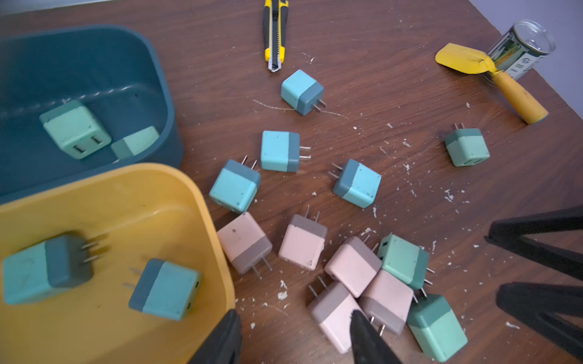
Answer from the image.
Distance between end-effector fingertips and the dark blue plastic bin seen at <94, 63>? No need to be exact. about 13 in
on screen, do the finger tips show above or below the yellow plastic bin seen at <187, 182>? below
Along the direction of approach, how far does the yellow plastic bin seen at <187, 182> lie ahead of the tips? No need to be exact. about 4 in
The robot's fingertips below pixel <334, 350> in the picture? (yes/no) no
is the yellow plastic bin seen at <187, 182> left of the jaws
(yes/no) yes
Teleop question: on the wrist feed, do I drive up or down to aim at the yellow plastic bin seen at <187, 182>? up
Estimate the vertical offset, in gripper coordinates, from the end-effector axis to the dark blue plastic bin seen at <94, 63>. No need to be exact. up by 4 in
